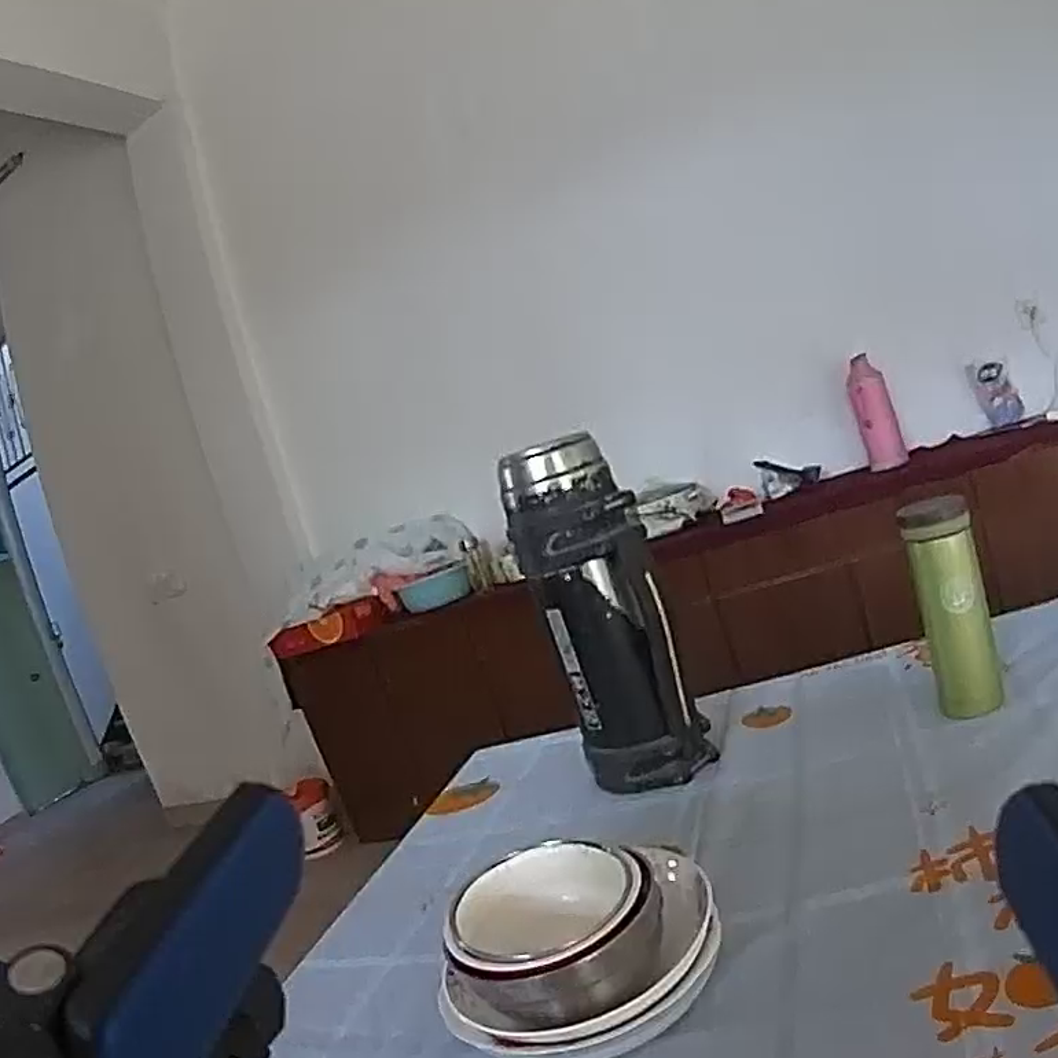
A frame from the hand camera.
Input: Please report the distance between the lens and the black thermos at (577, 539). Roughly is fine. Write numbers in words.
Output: seventy-three centimetres
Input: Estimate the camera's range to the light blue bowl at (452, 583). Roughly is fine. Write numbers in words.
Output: two hundred eighty-one centimetres
